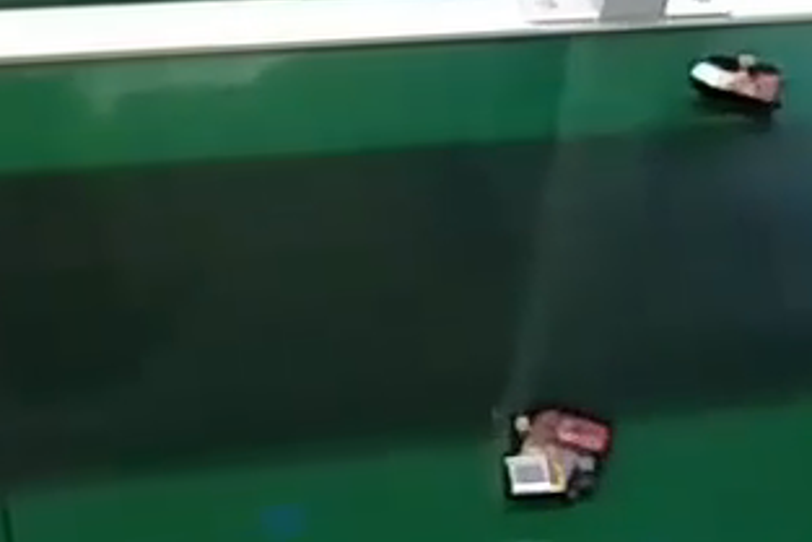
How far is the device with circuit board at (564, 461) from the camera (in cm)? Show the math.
Edges: (503, 456), (609, 455)
True size ≈ 4.3 cm
Size in the image = √((609 - 503)² + (456 - 455)²) = 106 px
Focal length ≈ 1730 px
Distance = focal length · true size / size in the image = 1730 · 4.3 / 106 = 70.2 cm
